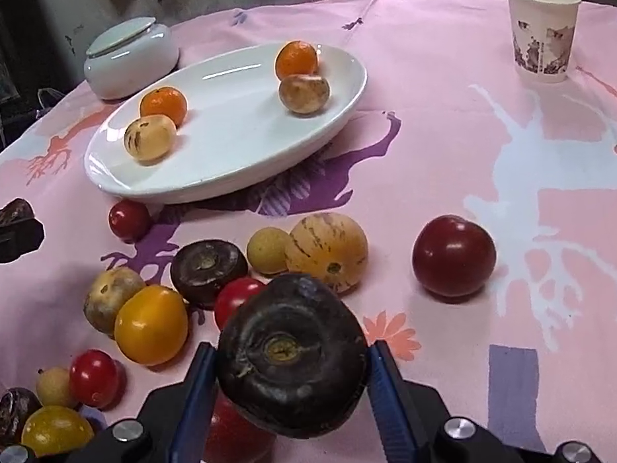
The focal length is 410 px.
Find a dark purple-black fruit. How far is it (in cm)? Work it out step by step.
Location: (291, 353)
Endpoints: (241, 411), (349, 310)
Span in the image = sqrt((349 - 241)^2 + (411 - 310)^2) = 148 px
Physical span ≈ 4.2 cm
Depth = focal length * physical span / span in the image = 410 * 4.2 / 148 = 11.6 cm
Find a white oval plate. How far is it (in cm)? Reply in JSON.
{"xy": [236, 138], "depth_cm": 33.0}
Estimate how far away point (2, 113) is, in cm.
129.2
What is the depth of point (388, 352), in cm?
10.9
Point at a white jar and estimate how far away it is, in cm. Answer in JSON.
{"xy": [137, 51], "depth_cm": 45.5}
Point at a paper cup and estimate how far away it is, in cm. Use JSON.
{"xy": [541, 10], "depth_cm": 24.5}
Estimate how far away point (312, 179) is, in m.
0.275
